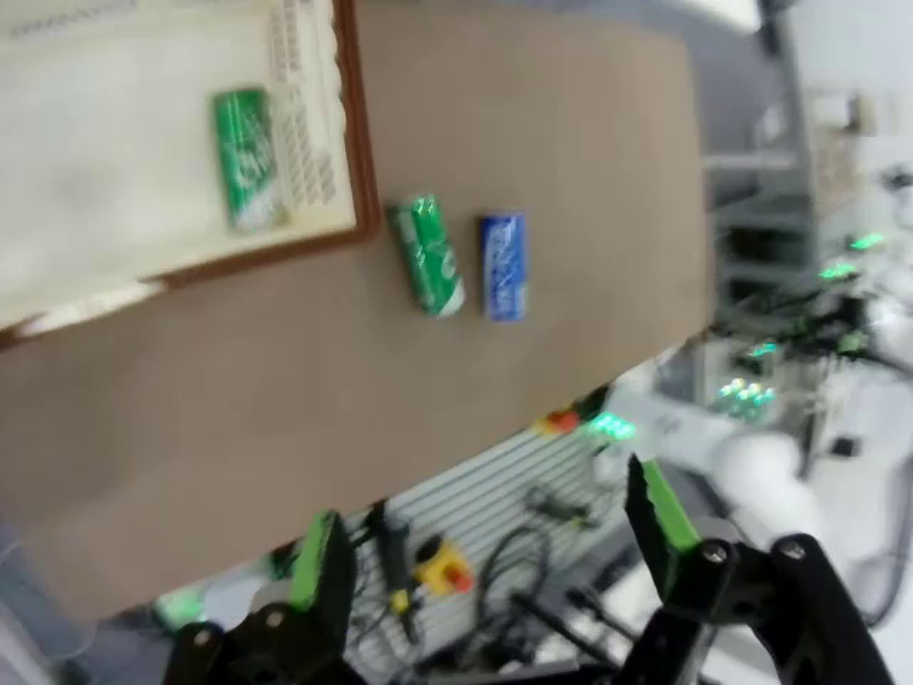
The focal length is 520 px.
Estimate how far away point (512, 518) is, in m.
0.967
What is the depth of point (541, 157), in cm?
65.6
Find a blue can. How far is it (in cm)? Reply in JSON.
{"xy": [502, 229], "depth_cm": 59.0}
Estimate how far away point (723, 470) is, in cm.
77.2
